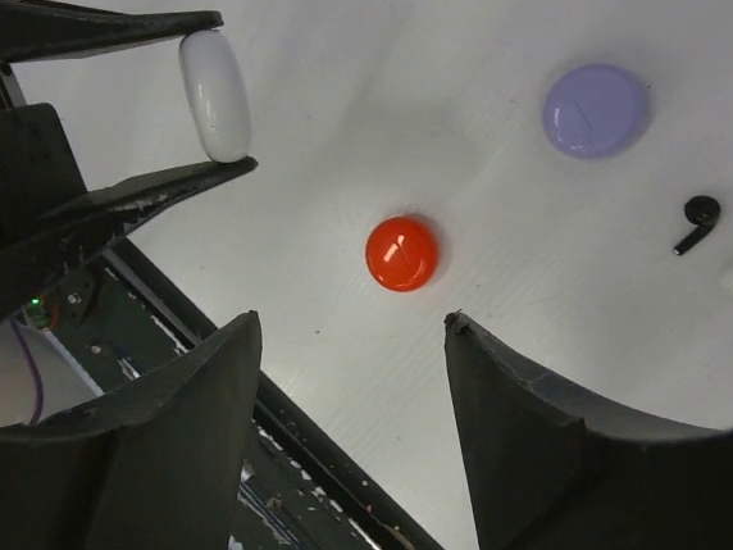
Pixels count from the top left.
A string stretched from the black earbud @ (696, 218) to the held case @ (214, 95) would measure 243 mm.
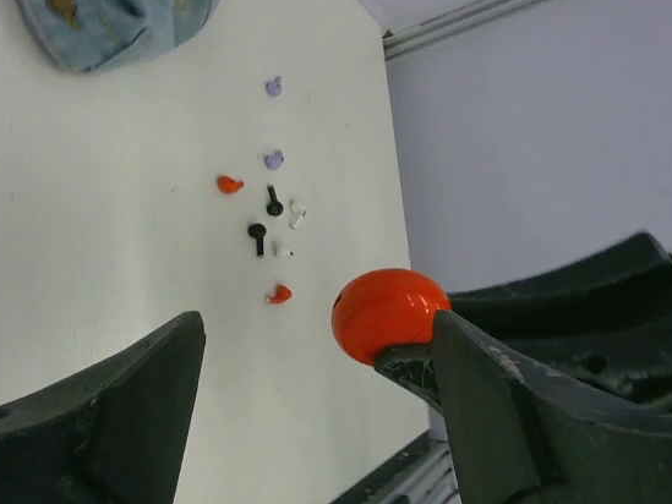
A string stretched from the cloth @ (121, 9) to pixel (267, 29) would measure 262 mm.
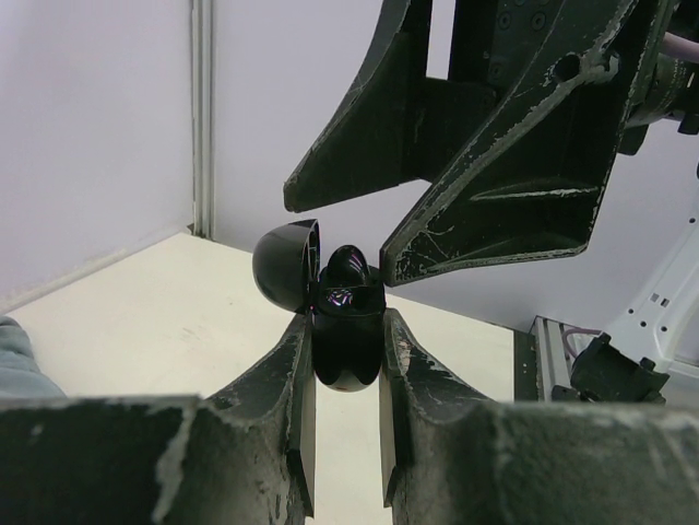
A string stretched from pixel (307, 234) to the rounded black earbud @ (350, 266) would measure 17 mm.
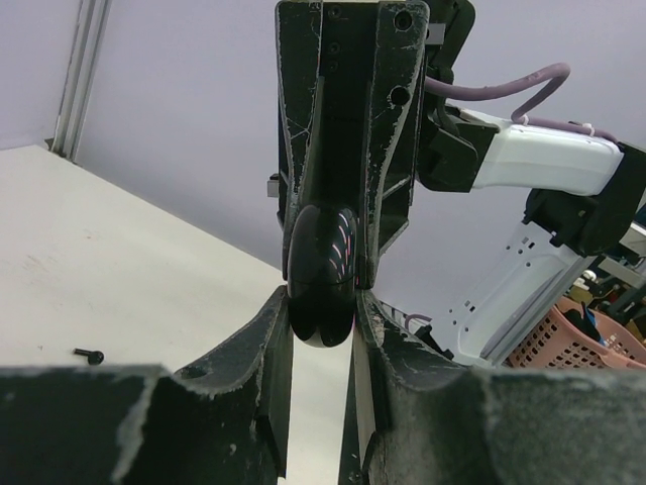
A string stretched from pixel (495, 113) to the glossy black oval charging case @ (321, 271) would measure 652 mm.
